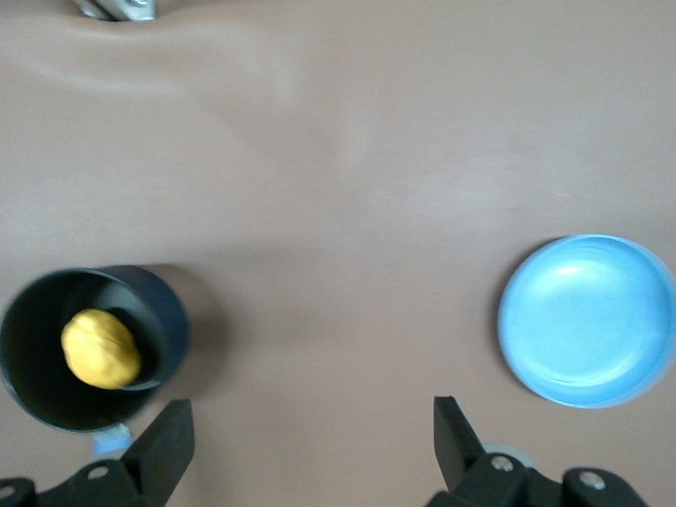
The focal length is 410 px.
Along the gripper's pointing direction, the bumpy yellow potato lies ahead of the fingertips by twenty-five centimetres.
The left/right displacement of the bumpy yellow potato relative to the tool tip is twenty-four centimetres to the left.
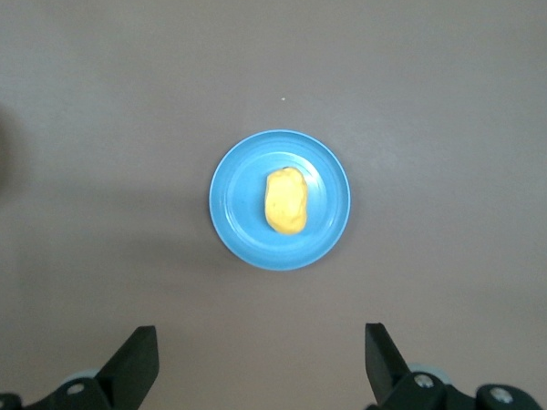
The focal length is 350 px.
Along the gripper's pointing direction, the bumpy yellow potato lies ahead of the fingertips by thirty-one centimetres.
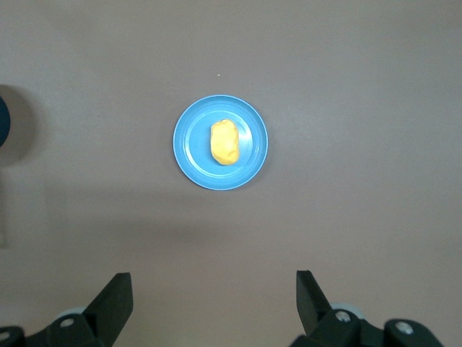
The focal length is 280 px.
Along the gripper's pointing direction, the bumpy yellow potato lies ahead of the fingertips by forty centimetres.
